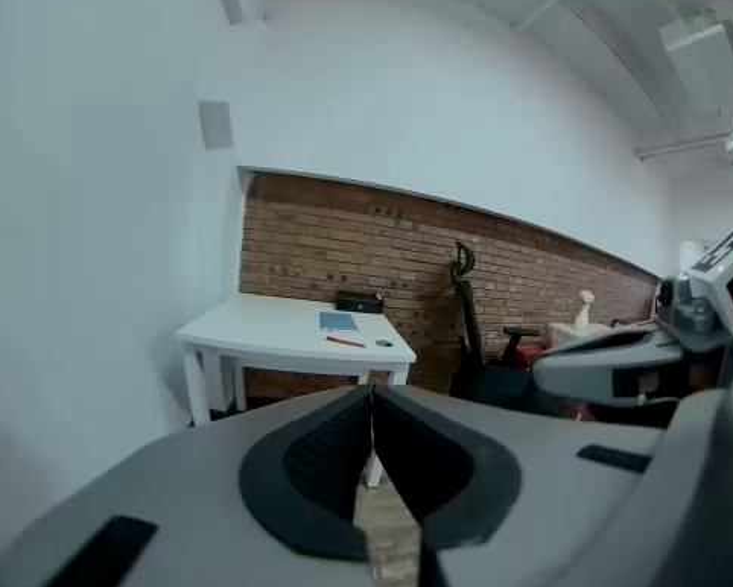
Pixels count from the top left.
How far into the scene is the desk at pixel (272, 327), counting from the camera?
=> About 32.9 inches.
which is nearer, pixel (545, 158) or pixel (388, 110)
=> Pixel (388, 110).
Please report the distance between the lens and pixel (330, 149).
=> About 39.2 inches.
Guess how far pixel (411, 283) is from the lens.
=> About 54.2 inches.
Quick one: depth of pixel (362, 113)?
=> About 38.0 inches.
